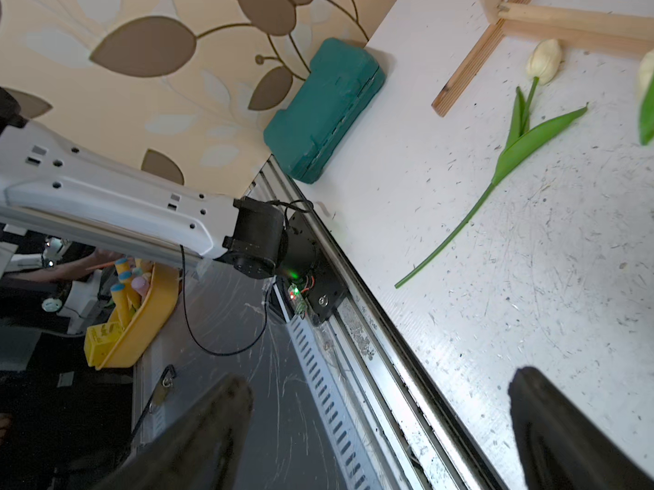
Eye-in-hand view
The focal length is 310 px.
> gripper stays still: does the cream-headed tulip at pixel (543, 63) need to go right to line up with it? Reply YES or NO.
NO
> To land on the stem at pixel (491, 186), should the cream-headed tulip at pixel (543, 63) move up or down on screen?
down
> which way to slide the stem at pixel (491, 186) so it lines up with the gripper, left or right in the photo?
left
